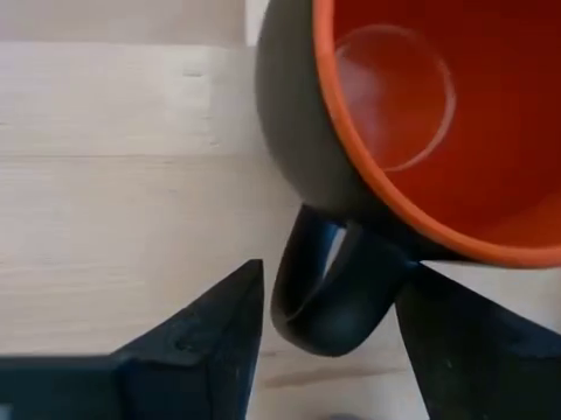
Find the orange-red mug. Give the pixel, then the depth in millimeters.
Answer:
(470, 128), 120 millimeters

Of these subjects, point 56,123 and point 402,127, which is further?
point 56,123

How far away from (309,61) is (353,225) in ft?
0.12

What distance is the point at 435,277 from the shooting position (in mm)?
85

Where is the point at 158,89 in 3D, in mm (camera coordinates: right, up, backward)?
(-53, 52, -165)

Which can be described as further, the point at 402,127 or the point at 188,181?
the point at 188,181

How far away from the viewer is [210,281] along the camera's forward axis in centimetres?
17.6

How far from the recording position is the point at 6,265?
173mm

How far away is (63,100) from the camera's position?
0.16m

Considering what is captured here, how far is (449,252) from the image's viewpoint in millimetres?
65

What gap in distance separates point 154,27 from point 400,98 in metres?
0.11

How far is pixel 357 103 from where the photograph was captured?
0.13 m

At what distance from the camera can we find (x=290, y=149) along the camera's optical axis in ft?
0.27

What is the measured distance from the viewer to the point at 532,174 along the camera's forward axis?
9.9 centimetres

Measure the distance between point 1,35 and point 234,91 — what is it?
99mm

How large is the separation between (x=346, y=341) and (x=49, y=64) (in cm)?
16.5

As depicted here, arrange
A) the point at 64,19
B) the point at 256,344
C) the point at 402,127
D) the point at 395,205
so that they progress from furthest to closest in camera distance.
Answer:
the point at 64,19 → the point at 402,127 → the point at 256,344 → the point at 395,205

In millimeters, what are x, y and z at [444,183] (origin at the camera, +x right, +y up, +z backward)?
(52, 8, -116)
